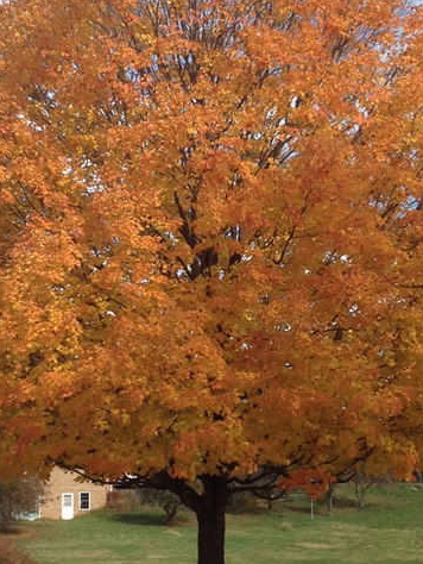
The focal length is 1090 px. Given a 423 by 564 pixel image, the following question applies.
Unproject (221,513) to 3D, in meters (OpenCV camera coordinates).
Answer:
(0.20, 4.52, 21.13)

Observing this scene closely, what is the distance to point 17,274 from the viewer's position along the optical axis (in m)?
14.8

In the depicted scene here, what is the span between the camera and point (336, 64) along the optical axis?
55.5 feet

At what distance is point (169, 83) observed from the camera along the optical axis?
1739 cm

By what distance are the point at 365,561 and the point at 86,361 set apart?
30.4 metres

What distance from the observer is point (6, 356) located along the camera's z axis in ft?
52.5

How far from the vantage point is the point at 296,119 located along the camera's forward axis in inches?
655

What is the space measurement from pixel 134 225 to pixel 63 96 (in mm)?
3320

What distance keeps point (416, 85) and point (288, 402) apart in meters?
5.23

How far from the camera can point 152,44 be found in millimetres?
17452

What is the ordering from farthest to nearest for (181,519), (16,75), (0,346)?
(181,519), (16,75), (0,346)

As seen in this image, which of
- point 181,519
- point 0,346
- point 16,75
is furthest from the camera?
point 181,519

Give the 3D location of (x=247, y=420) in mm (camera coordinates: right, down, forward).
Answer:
(538, 2059, 16118)

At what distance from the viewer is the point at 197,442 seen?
49.8 ft

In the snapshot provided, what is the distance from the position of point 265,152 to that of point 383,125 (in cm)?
226

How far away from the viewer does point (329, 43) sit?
18.2m

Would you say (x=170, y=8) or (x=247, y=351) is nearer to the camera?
(x=247, y=351)

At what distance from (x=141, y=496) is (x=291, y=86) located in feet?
149

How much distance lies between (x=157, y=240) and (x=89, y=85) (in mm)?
3073

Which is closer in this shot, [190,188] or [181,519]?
[190,188]

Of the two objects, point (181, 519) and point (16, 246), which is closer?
point (16, 246)

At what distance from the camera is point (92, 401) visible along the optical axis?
1520 cm

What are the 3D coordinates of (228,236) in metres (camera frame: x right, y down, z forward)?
(0.27, -0.71, 17.03)
